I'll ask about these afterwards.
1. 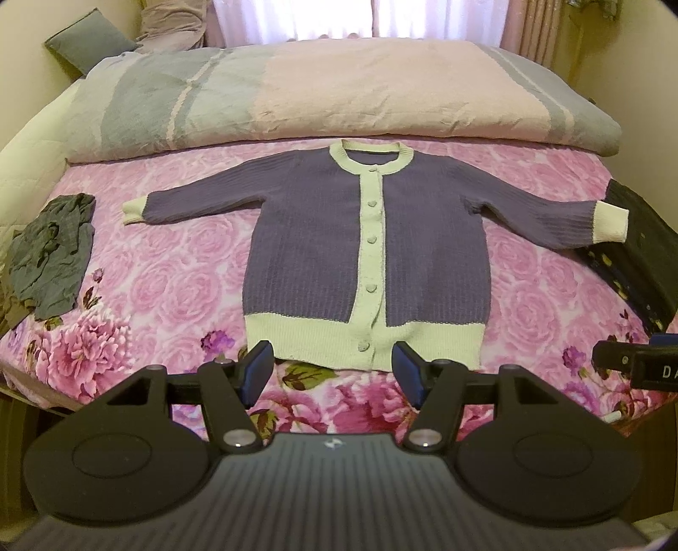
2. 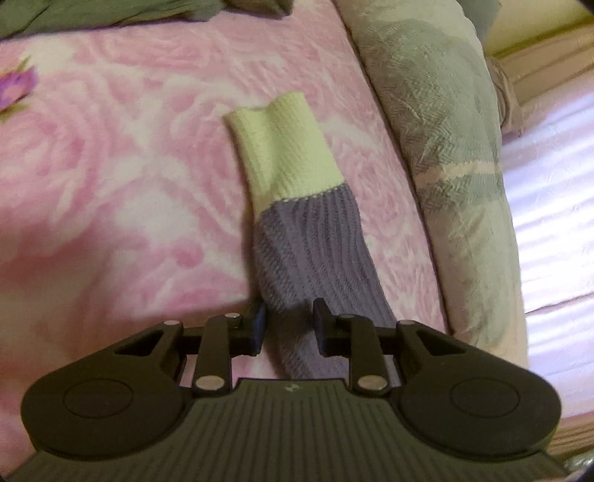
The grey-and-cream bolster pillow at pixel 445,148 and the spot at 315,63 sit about 8in from each other.
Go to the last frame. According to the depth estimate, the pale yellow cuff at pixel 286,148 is 7in from the camera.
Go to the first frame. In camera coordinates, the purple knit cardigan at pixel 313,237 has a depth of 23in.
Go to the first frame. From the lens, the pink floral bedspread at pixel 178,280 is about 22in away.
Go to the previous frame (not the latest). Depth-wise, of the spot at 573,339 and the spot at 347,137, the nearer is the spot at 573,339.
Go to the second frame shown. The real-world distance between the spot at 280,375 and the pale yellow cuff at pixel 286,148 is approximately 6in.
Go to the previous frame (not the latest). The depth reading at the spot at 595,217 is 18in.
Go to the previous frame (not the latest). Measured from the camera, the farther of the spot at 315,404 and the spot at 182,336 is the spot at 182,336.
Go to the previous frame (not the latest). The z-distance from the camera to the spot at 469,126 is 28in.
